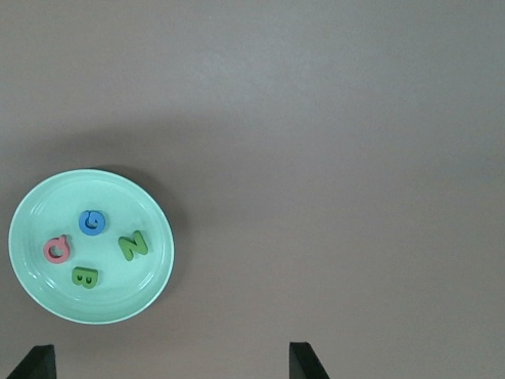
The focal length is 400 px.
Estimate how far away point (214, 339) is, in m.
0.54
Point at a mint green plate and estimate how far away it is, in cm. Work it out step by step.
Location: (127, 287)
Edges: (9, 246), (173, 246)
Apparent size = 173 − 9 = 164 px
Real size ≈ 19.5 cm
Distance from the camera = focal length × real size / apparent size = 400 × 19.5 / 164 = 47.6 cm
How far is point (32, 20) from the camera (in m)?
0.44
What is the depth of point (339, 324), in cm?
53.1
